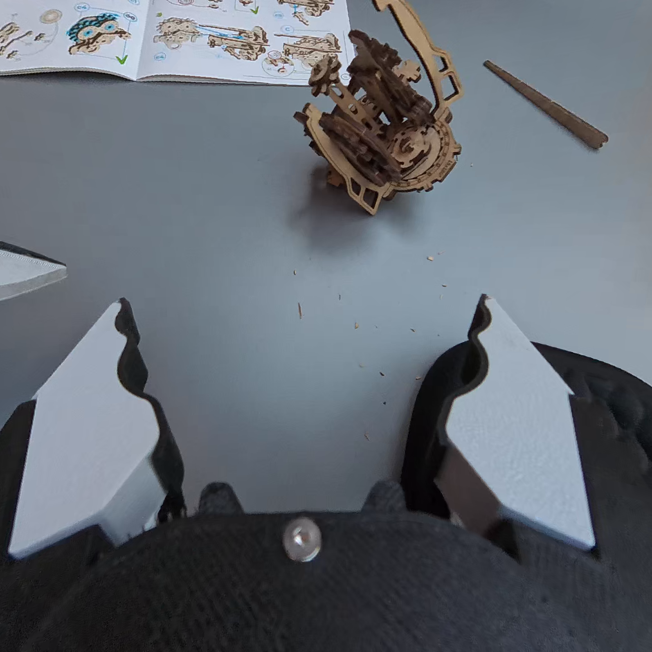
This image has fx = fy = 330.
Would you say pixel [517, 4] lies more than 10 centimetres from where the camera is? Yes.
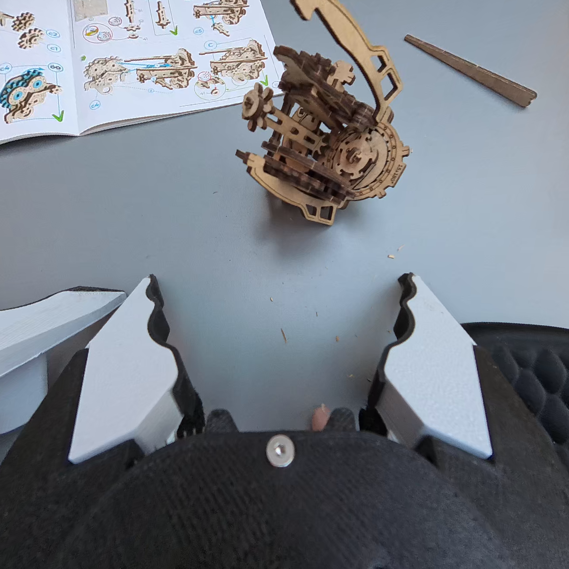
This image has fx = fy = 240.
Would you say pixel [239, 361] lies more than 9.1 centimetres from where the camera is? Yes.
